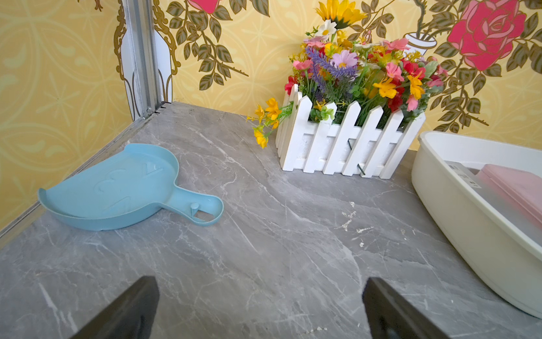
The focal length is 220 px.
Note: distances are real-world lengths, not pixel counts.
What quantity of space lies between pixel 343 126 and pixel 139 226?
0.30 m

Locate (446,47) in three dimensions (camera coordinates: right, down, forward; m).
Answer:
(0.342, -0.223, 0.447)

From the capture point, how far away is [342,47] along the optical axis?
0.31m

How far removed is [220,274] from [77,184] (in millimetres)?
208

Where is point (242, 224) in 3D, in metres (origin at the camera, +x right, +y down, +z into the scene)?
(-0.036, 0.062, 0.266)

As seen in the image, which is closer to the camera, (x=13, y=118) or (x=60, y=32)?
(x=13, y=118)

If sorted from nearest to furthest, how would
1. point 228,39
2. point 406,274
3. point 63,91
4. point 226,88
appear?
1. point 406,274
2. point 63,91
3. point 228,39
4. point 226,88

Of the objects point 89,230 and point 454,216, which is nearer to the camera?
point 89,230

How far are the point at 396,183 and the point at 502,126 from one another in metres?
0.35

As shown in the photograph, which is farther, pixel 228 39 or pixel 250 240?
pixel 228 39

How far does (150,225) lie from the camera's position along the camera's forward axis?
0.24 m

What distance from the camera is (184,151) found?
354 millimetres

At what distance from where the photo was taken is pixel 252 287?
0.21 m

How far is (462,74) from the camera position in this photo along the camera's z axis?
473 millimetres

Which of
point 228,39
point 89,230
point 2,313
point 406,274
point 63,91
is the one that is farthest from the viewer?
point 228,39

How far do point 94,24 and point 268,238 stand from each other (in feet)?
1.33

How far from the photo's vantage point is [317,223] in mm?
294

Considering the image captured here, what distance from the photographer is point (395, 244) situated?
0.957 ft

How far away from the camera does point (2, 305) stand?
15.9 centimetres

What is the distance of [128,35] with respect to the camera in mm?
402

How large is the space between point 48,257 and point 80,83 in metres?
0.25

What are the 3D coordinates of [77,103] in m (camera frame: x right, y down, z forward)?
(-0.300, -0.096, 0.317)

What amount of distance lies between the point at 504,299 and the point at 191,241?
35.0cm
